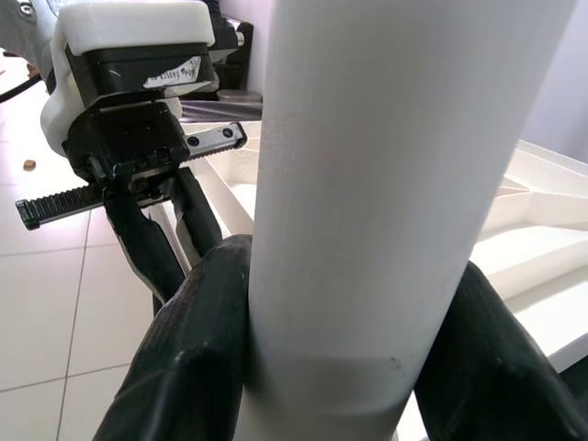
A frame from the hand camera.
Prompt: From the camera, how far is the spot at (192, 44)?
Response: 126mm

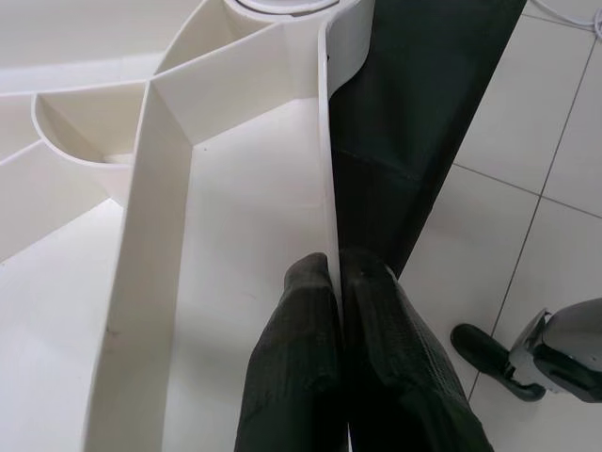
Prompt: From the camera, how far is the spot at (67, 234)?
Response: 178mm

